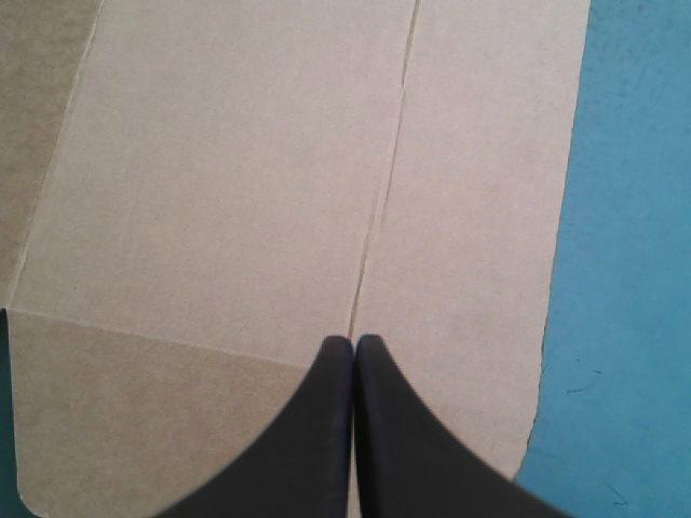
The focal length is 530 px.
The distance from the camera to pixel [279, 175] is 303 mm.
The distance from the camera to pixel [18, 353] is 281 mm.
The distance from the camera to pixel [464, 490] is 64 mm.
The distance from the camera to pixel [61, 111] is 313 mm.
